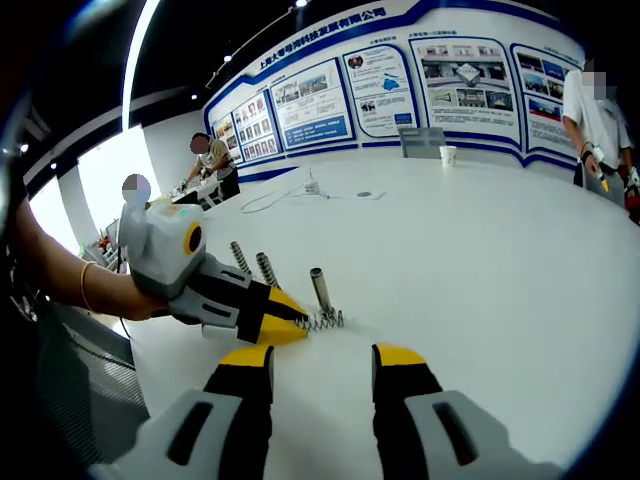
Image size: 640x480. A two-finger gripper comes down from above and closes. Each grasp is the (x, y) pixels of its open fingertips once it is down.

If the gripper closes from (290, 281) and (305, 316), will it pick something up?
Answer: No

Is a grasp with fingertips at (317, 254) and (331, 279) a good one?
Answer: No

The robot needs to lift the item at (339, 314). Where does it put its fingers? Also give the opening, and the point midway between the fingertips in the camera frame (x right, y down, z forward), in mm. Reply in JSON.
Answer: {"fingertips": [[319, 308], [336, 286]], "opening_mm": 33, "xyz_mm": [4, 48, 198]}

